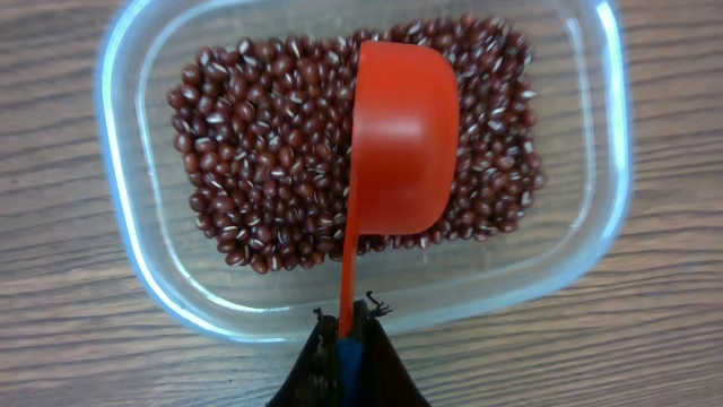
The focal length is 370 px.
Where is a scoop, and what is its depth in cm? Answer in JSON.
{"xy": [404, 97], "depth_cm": 9.4}
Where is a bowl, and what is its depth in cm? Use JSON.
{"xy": [458, 280], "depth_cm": 19.1}
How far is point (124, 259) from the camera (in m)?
0.174
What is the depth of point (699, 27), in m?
0.193
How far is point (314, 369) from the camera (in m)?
0.065
